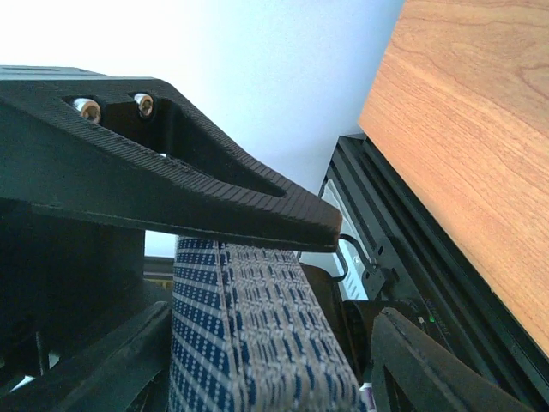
Question: Which is nearer to us in this shot, the spot at column 5, row 128 or the spot at column 241, row 88?
Answer: the spot at column 5, row 128

Question: Which is nearer in depth, the spot at column 342, row 195 or the spot at column 417, row 365?
Answer: the spot at column 417, row 365

Question: Need depth of the spot at column 97, row 359 from the camera.
Answer: ~2.4 inches

Question: is the spot at column 189, row 22 behind the spot at column 505, row 379 depth-wise
(yes/no)
Answer: yes

Question: Estimate the true distance between the spot at column 417, row 365 and the spot at column 342, row 195.
Answer: ~16.0 inches

Question: Roughly how far is the spot at column 97, row 359 from the spot at column 189, row 22 in the actual scene?
Answer: ~16.4 inches

